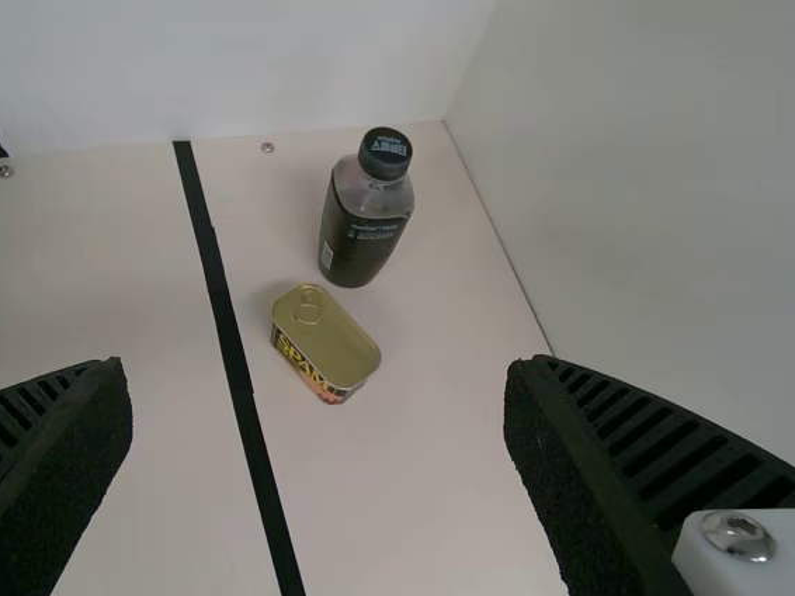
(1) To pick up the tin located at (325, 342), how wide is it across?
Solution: 0.065 m
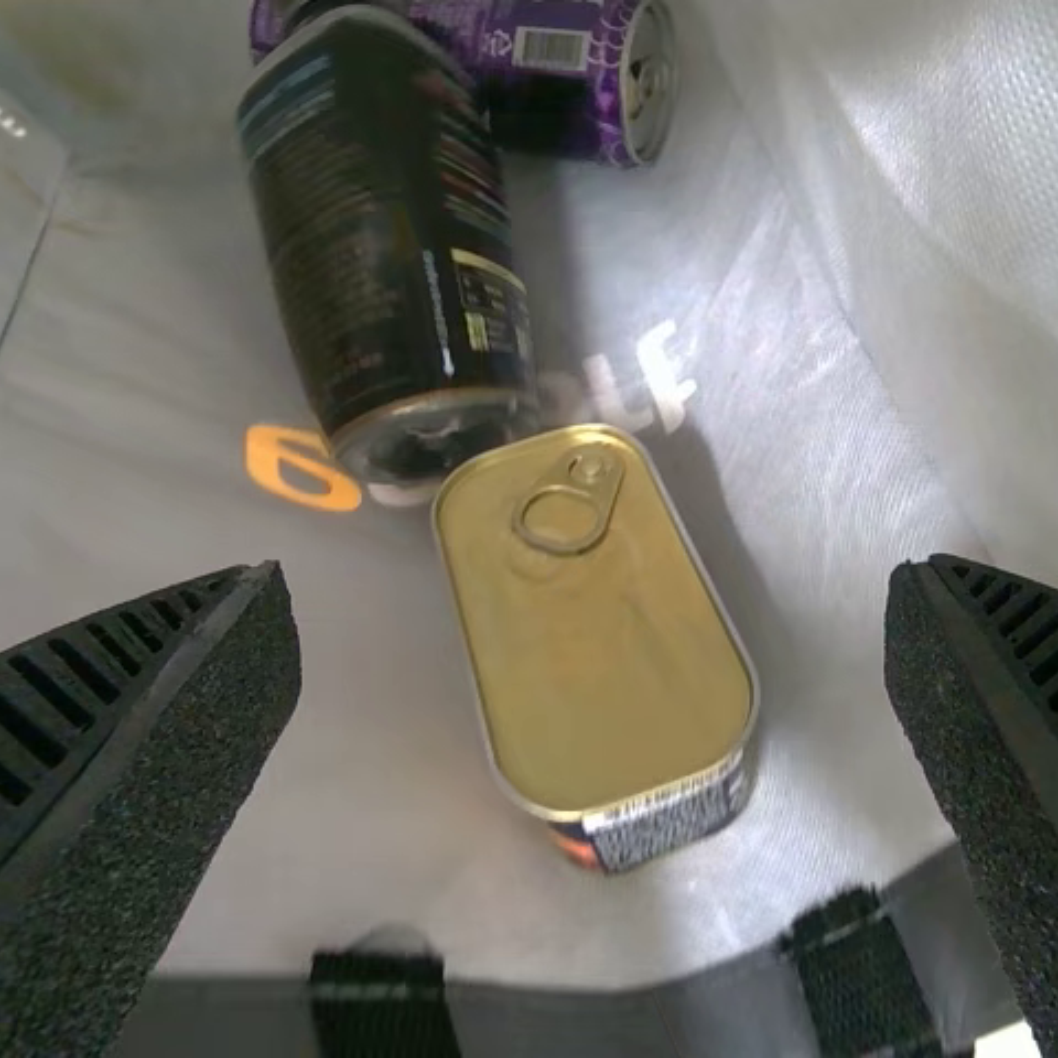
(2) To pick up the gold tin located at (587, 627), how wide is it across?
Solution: 0.058 m
